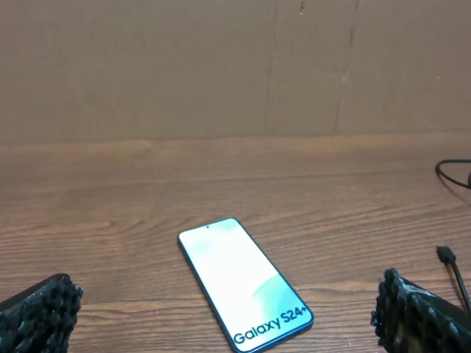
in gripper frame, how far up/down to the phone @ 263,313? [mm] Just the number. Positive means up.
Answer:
-154
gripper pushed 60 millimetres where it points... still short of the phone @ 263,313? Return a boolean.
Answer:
True
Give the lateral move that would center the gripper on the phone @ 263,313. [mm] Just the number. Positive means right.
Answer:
29
